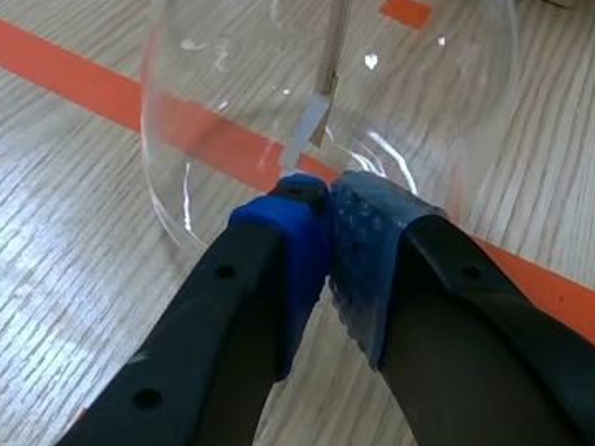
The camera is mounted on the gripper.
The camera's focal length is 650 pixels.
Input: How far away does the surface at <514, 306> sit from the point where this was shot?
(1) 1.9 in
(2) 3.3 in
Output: 2
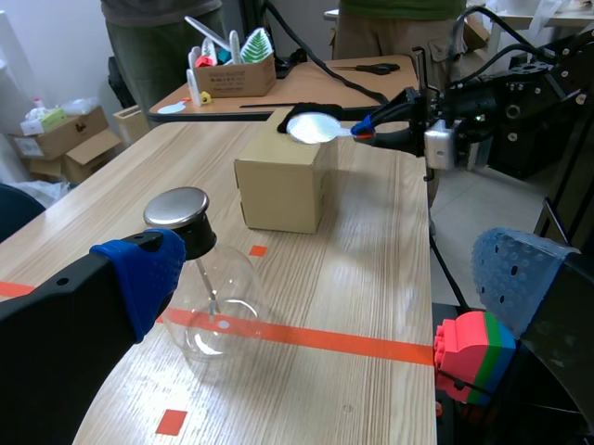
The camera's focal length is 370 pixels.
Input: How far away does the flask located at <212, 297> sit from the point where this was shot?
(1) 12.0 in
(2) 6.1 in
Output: 1
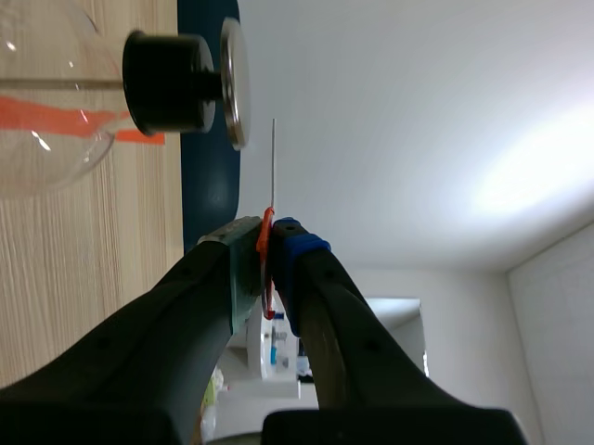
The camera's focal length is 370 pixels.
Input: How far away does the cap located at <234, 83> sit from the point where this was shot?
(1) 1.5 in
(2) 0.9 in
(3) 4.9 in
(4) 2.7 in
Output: 3
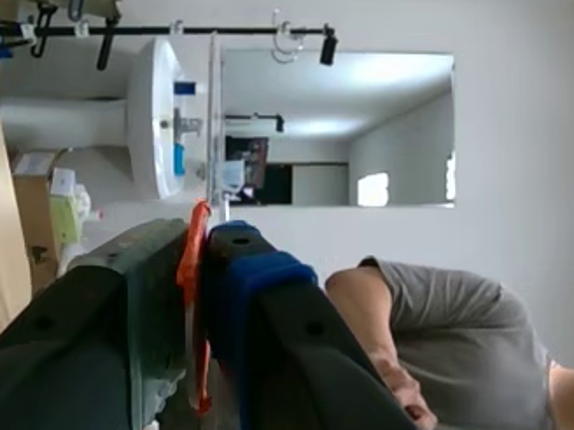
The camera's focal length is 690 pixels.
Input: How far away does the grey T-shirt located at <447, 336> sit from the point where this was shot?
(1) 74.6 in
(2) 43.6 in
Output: 2
